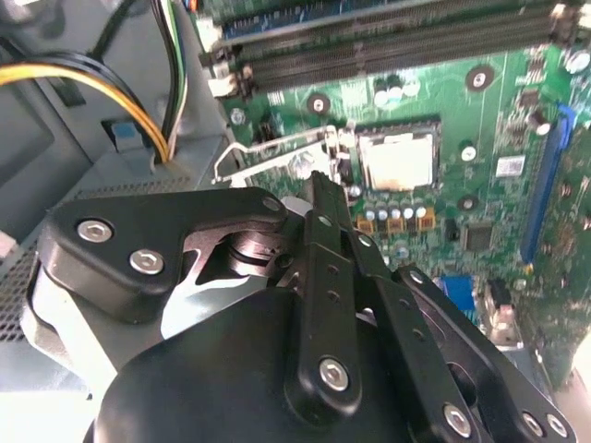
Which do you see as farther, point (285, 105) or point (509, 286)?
point (509, 286)

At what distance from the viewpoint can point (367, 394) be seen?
0.072 metres

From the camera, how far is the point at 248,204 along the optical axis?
0.362 feet

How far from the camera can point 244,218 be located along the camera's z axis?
0.104m

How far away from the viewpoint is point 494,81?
0.165m

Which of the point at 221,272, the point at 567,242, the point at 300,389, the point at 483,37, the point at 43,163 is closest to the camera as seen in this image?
the point at 300,389

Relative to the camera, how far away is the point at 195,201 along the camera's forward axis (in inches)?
3.90

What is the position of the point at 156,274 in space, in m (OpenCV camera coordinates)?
(-0.027, 0.011, 0.073)

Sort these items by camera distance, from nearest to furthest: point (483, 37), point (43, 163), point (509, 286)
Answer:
point (483, 37), point (43, 163), point (509, 286)

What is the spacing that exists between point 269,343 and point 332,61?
134 millimetres

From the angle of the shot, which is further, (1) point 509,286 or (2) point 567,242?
(1) point 509,286

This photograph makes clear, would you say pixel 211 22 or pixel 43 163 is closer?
pixel 211 22

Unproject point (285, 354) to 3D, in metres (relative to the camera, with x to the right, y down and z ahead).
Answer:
(-0.002, 0.027, 0.072)

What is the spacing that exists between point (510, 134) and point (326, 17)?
0.113 meters

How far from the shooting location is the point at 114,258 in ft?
0.231

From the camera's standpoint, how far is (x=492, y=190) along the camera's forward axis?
0.673 feet

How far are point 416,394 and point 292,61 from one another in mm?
146

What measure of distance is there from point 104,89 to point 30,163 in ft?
0.292

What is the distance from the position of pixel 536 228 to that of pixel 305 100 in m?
0.149

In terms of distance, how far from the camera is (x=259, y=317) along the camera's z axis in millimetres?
78

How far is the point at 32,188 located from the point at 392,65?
0.659 feet

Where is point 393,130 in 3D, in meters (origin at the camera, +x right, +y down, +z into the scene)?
(0.051, -0.045, 0.186)

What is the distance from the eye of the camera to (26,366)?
11.9 centimetres
